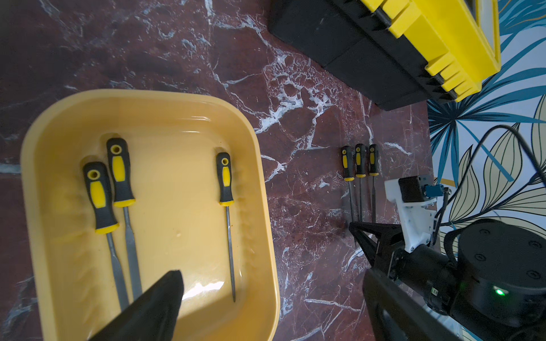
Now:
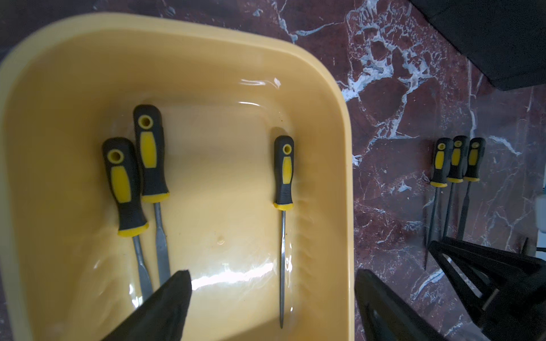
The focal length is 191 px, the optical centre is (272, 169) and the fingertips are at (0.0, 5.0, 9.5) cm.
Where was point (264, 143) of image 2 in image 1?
[210, 158]
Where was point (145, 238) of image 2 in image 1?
[117, 234]
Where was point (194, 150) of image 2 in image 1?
[153, 166]
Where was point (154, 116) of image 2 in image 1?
[122, 145]
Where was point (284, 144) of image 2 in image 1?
[222, 158]
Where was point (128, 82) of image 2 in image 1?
[103, 123]
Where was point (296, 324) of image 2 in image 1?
[245, 298]
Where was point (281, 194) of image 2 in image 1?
[223, 194]
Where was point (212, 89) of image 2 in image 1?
[164, 123]
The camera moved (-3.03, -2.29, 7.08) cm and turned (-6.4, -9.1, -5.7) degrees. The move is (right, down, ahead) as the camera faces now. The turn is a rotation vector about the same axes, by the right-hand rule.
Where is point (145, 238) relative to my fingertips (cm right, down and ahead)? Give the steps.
Match in image 1: (117, 234)
Lens distortion: small
Corrected for the turn = (117, 234) rotated by (6.4, 9.1, 5.7) degrees = (161, 193)
Shift in y = 193 - 238 = -45 px
Pixels from centre = 193 - 169 = 24 px
Depth = (focal length · move down - pixels from centre · move ahead) / shift = (191 · (-2.29) - 24 · 7.08) / (-45) = (-437.39 - 169.92) / (-45) = -607.31 / (-45) = 13.5 cm
Right of the camera ≈ -9.0 cm
Down from the camera ≈ 4.5 cm
Offset = (right, down, depth) - fingertips = (-9.0, 4.5, 13.5) - (0.0, 5.0, 9.5) = (-9.0, -0.5, 4.0) cm
Would the fingertips close on that exact spot? no
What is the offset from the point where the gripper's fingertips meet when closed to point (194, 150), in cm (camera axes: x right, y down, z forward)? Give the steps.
Match in image 1: (153, 166)
Lens distortion: small, but non-square pixels can throw off triangulation
Depth by eye ≈ 14.7 cm
Right of the camera = (x - centre x) · depth / focal length = (194 - 272) · 14.7 / 191 = -6.0 cm
Down from the camera = (y - centre y) · depth / focal length = (150 - 169) · 14.7 / 191 = -1.5 cm
Offset = (right, down, depth) - fingertips = (-6.0, -1.5, 14.7) - (0.0, 5.0, 9.5) = (-6.0, -6.5, 5.2) cm
Would the fingertips close on that exact spot? no
